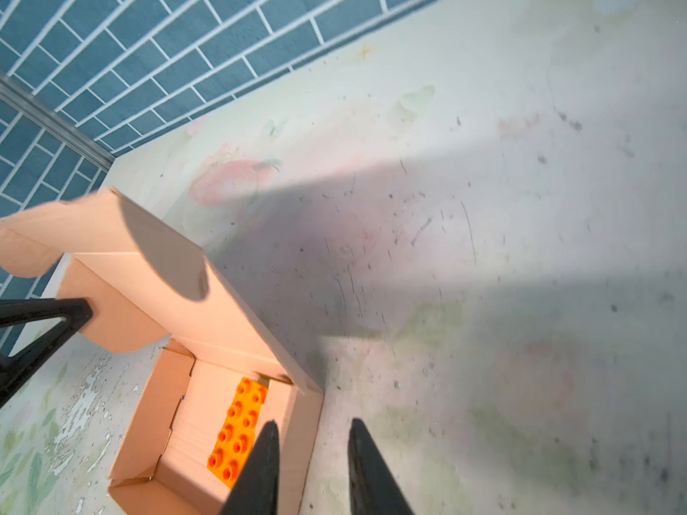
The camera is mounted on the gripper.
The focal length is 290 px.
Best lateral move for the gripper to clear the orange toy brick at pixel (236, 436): right.
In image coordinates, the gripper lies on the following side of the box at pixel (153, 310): right.
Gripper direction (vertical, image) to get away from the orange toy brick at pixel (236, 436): up.
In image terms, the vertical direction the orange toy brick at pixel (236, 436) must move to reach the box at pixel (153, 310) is up.
